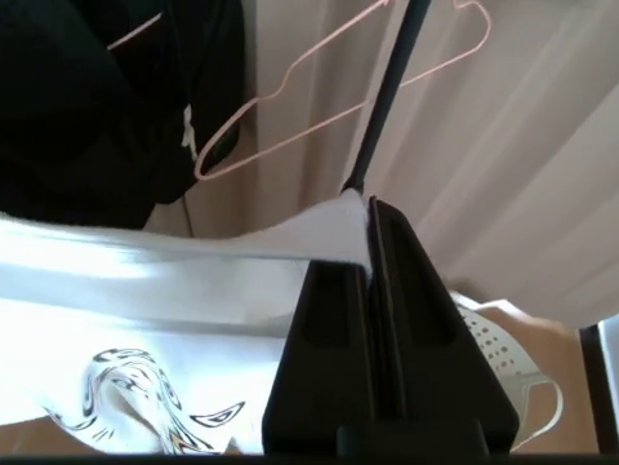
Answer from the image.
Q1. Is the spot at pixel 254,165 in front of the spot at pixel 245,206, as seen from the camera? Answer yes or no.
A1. yes

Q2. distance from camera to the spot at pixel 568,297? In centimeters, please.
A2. 129.8

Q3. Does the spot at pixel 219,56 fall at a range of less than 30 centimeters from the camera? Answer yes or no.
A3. no

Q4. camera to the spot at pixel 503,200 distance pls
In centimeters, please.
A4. 95.8

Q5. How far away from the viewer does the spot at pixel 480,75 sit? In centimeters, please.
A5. 71.2

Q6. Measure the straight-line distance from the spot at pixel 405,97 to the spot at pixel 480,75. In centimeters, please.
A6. 14.3

